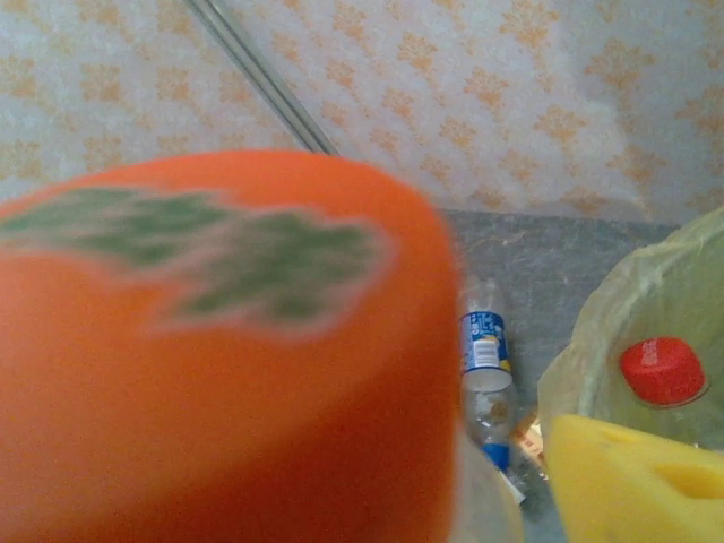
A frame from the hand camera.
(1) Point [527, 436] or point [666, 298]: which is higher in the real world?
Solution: point [666, 298]
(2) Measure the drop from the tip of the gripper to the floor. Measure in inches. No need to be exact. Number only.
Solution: 16
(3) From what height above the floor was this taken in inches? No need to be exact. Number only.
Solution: 19
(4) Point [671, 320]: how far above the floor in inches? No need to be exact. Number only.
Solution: 10
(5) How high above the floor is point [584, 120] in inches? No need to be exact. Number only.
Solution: 6
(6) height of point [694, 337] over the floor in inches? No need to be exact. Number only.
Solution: 9
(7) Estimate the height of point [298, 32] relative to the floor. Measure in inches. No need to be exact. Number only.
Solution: 14
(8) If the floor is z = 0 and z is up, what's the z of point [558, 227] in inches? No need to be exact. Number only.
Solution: 0
